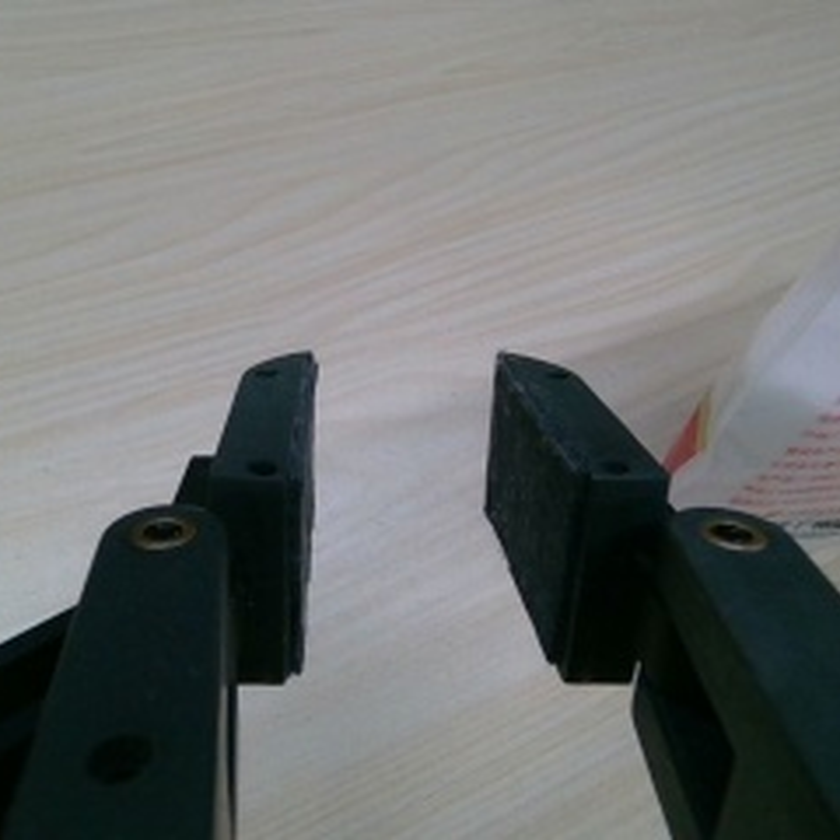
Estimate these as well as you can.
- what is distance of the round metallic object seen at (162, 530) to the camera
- 8.9 cm
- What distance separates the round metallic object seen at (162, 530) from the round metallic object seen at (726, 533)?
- 6.6 cm
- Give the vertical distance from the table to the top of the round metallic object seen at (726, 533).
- 12.1 cm
